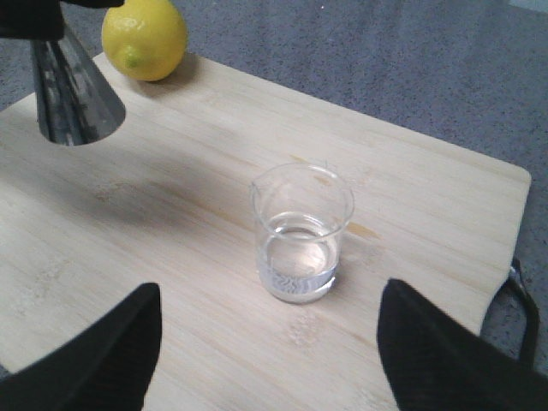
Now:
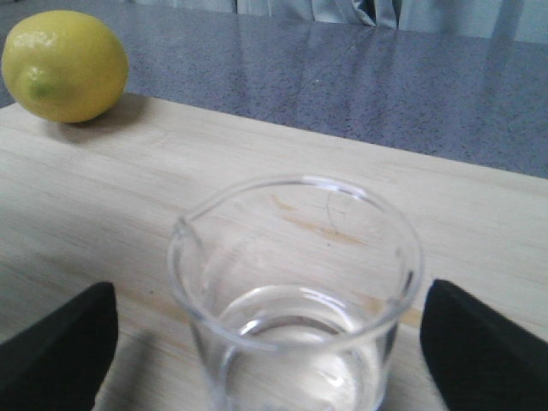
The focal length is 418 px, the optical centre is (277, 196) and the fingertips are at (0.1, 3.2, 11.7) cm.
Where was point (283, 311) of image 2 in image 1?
[294, 224]
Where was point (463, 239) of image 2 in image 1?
[403, 188]
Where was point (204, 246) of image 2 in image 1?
[260, 192]
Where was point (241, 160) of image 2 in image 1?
[269, 121]
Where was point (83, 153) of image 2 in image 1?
[160, 107]
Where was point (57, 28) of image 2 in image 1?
[144, 17]
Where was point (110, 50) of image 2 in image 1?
[177, 30]
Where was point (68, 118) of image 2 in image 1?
[147, 79]
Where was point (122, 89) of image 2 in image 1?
[182, 55]
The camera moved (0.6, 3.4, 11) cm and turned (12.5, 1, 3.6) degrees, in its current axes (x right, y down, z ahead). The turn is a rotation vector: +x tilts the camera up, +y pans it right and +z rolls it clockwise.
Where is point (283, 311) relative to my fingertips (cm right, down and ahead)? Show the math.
Match in image 1: (294, 224)
Lens distortion: small
Without the rotation = (294, 224) rotated by (-12.5, -1, -3.6) degrees = (292, 317)
Disparity in x = 292 - 283 = 9 px, too small to triangulate
Depth by eye: about 14.2 cm
Right of the camera = (x - centre x) * depth / focal length = (283 - 277) * 14.2 / 418 = 0.2 cm
Down from the camera = (y - centre y) * depth / focal length = (311 - 196) * 14.2 / 418 = 3.9 cm
Offset = (right, down, depth) - fingertips = (0.2, 3.9, 14.2) - (0.1, 3.2, 11.7) = (0.1, 0.7, 2.5) cm
Between the fingers? no
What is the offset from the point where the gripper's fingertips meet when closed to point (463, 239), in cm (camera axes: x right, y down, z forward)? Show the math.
Match in image 1: (403, 188)
Lens distortion: small
Without the rotation = (403, 188) rotated by (-12.5, -1, -3.6) degrees = (399, 272)
Disparity in x = 399 - 463 = -64 px
Pixels from centre = 399 - 277 = 122 px
Depth = (focal length * move right - pixels from centre * move ahead) / disparity = (418 * 0.6 - 122 * 11) / (-64) = (250.8 - 1342) / (-64) = -1091.2 / (-64) = 17.1 cm
Right of the camera = (x - centre x) * depth / focal length = (463 - 277) * 17.1 / 418 = 7.6 cm
Down from the camera = (y - centre y) * depth / focal length = (239 - 196) * 17.1 / 418 = 1.8 cm
Offset = (right, down, depth) - fingertips = (7.6, 1.8, 17.1) - (0.1, 3.2, 11.7) = (7.5, -1.4, 5.4) cm
Between the fingers? no
